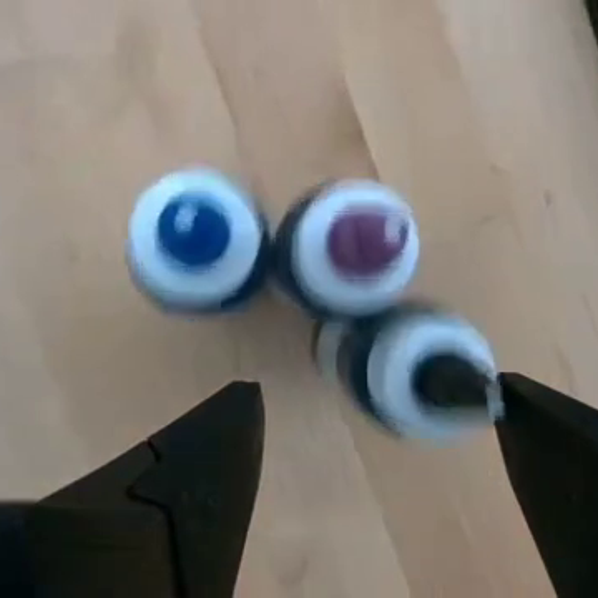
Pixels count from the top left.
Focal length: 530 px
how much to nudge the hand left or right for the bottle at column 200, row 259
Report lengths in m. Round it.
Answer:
left: 0.04 meters
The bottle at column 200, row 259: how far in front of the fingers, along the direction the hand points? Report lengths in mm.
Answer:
roughly 8 millimeters
